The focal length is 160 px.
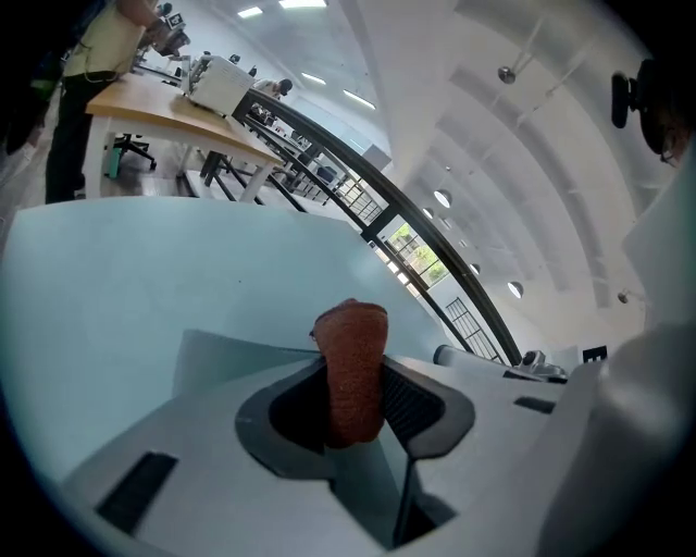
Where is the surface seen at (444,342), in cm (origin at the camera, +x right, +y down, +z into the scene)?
(37.7, 25.9, 57.2)

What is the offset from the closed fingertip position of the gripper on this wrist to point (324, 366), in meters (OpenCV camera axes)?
(-0.021, -0.004, -0.026)

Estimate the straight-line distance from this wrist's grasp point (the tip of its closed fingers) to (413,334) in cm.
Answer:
33.6

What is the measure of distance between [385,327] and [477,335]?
22.581ft

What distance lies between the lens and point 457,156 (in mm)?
3227

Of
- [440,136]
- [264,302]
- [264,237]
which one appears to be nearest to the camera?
[264,302]

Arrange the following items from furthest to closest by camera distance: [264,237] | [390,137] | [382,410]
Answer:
[390,137], [264,237], [382,410]

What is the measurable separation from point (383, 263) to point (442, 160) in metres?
5.093

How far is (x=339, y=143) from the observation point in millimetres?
696

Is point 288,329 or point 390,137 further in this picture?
point 390,137

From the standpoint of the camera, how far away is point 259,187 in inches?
28.93

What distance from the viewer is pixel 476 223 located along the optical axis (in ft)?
14.418

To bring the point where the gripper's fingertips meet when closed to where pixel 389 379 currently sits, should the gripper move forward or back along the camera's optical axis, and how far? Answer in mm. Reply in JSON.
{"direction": "back", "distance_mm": 31}

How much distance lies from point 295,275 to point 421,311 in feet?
1.808

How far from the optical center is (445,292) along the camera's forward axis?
6174 mm

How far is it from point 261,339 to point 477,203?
5.786 metres

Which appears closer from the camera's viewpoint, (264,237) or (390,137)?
(264,237)

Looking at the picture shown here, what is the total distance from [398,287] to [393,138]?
12.306 ft

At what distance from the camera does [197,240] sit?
5.03 inches

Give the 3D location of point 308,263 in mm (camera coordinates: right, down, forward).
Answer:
(-64, -21, 256)

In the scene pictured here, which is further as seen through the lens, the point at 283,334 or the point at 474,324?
the point at 474,324

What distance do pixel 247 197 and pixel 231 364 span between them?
932 millimetres

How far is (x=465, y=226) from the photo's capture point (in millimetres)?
4881

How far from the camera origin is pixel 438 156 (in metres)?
3.668

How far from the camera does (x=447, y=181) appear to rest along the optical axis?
4.124 m

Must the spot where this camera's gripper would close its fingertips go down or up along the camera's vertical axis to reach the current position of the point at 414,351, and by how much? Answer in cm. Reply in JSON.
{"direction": "down", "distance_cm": 11.0}

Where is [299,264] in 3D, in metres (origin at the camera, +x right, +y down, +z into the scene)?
(-0.073, -0.018, 0.236)
